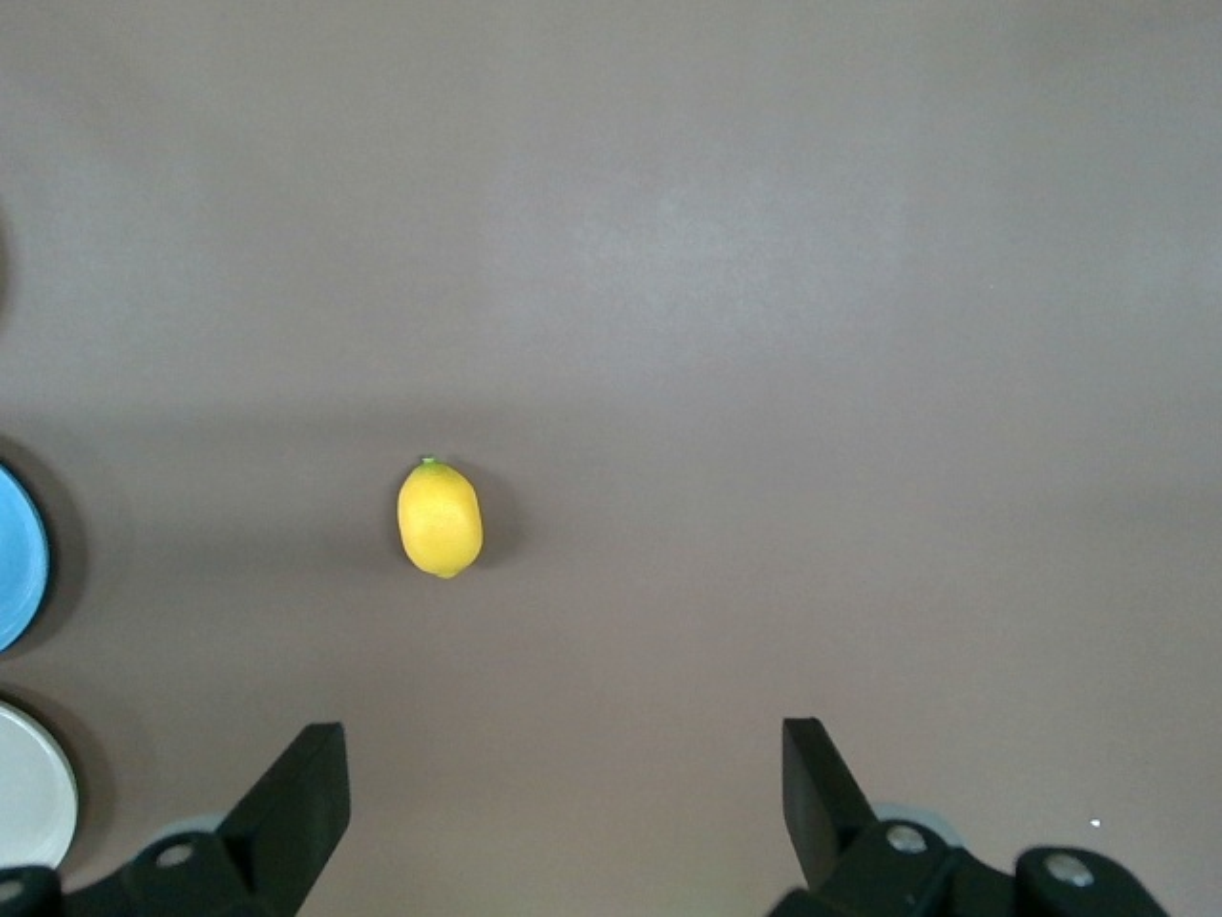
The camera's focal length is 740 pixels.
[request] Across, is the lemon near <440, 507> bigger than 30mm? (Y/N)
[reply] Y
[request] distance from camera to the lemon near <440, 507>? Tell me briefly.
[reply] Somewhere near 541mm.
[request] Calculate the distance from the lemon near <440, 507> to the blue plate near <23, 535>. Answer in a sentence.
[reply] I get 327mm.
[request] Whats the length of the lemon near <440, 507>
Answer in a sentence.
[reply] My estimate is 93mm.
